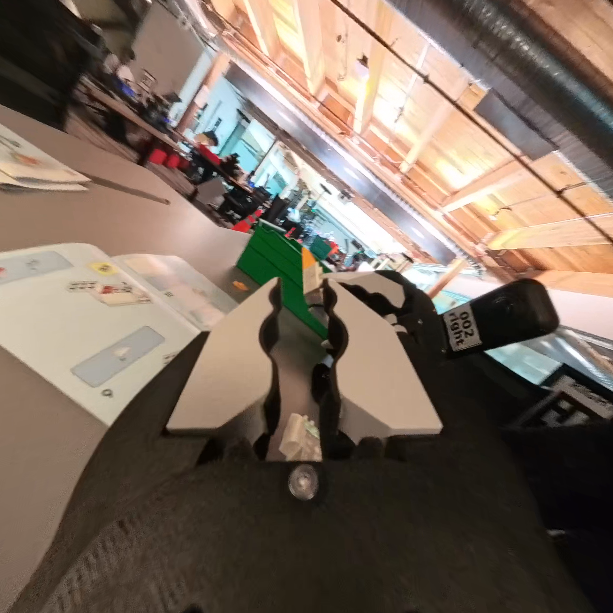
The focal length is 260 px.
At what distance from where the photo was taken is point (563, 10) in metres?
1.970

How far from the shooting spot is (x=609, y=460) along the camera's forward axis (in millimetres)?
280

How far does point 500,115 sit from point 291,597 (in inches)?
117.69

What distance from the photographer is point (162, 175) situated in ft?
15.135

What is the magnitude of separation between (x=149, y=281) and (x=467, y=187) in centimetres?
596.7

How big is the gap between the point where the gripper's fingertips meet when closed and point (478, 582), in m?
0.129

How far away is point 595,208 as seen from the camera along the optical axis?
10.661ft

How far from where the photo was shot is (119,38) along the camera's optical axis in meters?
4.693

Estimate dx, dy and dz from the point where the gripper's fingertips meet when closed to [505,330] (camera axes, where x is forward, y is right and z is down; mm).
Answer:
(49, 156, 34)

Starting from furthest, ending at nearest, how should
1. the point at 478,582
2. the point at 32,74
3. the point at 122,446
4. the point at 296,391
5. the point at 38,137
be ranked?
the point at 32,74, the point at 38,137, the point at 296,391, the point at 122,446, the point at 478,582

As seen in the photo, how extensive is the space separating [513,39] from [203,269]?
2.578 metres

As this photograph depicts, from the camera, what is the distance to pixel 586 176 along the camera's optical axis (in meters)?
2.002

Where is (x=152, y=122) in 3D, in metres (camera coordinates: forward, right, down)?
(2.766, -1.653, -1.976)

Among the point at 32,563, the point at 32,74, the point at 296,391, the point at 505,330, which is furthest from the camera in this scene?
the point at 32,74

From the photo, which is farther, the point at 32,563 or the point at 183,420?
the point at 32,563

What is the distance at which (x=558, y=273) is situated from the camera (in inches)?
194.63

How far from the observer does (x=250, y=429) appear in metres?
0.068

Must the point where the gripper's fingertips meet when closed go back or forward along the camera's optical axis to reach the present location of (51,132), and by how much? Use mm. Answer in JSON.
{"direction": "forward", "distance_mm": 268}

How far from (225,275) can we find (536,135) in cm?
276.7

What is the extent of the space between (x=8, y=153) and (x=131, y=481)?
408 mm

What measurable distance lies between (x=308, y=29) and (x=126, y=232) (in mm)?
5523

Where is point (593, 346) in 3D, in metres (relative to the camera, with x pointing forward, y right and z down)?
(3.940, 4.390, 0.619)

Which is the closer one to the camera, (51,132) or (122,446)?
(122,446)

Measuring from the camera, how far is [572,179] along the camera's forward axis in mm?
3146

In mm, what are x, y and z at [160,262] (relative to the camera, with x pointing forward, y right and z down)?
(306, -173, -52)

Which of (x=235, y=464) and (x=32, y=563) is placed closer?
(x=235, y=464)

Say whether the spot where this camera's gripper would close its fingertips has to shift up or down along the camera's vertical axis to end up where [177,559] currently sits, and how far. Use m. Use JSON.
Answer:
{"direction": "down", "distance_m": 0.055}
